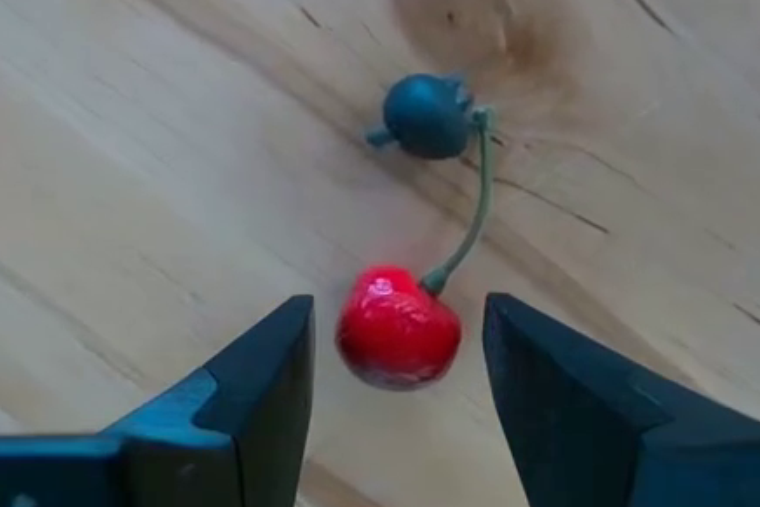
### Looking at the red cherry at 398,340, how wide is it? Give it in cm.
About 2.1 cm.

